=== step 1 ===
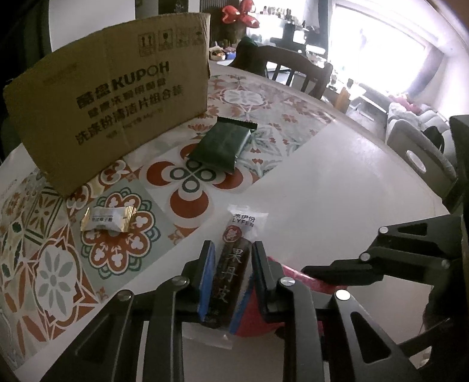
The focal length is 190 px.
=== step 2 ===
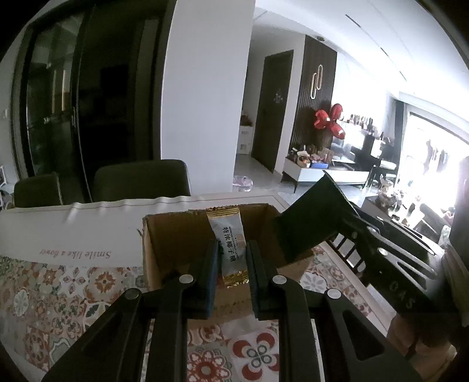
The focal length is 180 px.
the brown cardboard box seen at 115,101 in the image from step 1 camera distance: 14 centimeters.
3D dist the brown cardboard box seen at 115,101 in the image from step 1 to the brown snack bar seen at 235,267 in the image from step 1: 18 centimeters.
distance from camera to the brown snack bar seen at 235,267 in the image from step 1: 11 centimeters.
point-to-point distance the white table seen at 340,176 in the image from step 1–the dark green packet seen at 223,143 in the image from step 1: 14 centimeters.
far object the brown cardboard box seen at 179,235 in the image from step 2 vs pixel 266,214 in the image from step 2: Pixel 266,214 in the image from step 2.
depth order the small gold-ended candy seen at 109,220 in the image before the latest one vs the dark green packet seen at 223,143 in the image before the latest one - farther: The dark green packet.
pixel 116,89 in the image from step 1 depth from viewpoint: 13 centimeters.
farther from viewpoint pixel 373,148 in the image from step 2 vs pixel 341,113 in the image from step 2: Pixel 373,148 in the image from step 2.
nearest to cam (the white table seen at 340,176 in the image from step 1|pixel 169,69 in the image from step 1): Pixel 169,69 in the image from step 1.
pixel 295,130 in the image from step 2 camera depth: 232 centimeters.
